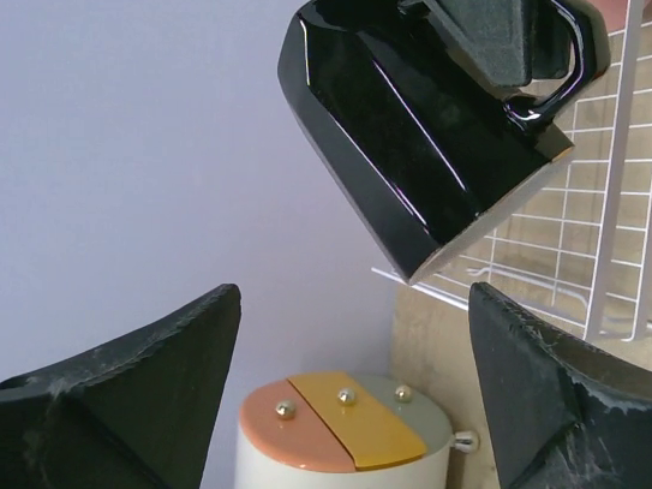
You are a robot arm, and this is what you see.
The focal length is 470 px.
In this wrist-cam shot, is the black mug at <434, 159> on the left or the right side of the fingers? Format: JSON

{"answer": "right"}

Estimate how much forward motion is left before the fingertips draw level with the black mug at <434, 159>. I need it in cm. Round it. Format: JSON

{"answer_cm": 4}

